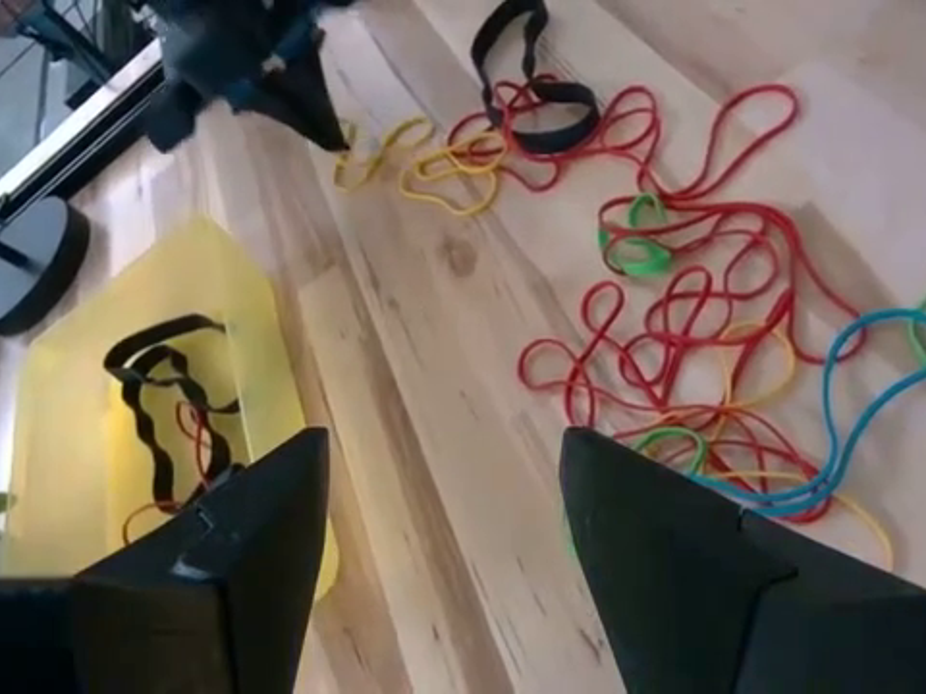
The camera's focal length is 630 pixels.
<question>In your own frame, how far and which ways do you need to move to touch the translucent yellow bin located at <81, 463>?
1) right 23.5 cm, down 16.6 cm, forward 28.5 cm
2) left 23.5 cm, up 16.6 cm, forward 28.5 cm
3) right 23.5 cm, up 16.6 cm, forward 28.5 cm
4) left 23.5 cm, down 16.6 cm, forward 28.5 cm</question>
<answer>4)</answer>
